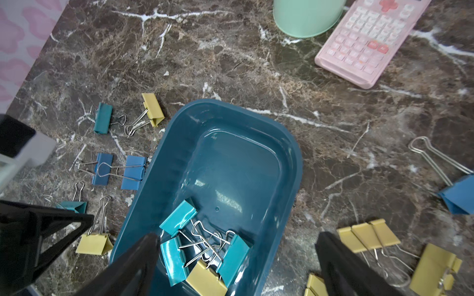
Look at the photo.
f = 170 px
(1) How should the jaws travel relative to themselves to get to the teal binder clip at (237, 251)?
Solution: right 0.2 centimetres; down 10.9 centimetres; forward 6.8 centimetres
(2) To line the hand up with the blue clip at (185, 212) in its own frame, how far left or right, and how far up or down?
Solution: left 7.1 centimetres; down 8.8 centimetres
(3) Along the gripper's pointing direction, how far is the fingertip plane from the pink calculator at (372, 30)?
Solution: around 20.1 centimetres
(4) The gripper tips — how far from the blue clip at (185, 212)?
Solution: around 15.5 centimetres
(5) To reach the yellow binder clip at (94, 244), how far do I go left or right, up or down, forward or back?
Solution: left 21.8 centimetres; down 14.9 centimetres; forward 10.3 centimetres
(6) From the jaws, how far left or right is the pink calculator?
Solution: right 18.1 centimetres
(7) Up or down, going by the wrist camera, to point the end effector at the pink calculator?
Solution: up
